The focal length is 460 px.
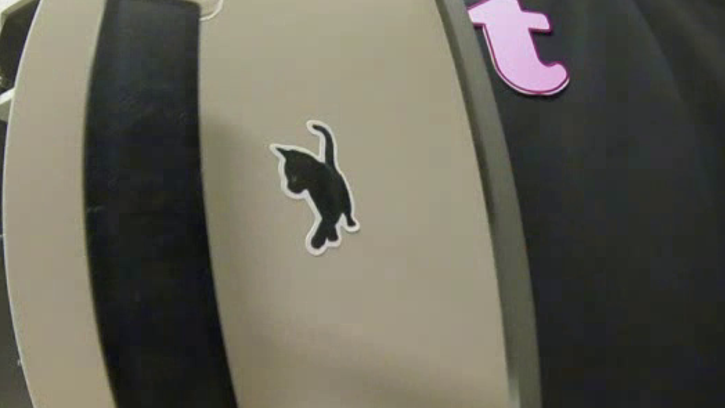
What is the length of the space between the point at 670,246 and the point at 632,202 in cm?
11.6

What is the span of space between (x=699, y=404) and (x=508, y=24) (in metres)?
0.92

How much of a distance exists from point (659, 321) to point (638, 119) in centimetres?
42.8

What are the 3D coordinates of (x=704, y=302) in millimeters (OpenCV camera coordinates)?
(638, 170, 615)

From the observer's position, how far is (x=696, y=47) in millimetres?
731

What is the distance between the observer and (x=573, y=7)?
80.8 cm

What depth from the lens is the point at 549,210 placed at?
694 millimetres

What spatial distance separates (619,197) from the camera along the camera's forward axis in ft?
2.23

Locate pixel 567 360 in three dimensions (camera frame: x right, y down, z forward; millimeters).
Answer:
(343, 280, 626)

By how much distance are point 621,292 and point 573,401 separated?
22.8 cm

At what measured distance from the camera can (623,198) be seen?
679 mm

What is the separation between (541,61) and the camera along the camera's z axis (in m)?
0.76

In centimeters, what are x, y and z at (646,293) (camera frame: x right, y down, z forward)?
(49.6, 15.4, 63.4)

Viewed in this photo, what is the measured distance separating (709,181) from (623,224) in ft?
0.83

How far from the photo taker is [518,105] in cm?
75.2

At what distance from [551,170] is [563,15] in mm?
426

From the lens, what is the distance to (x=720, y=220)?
649mm

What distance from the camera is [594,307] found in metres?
0.64
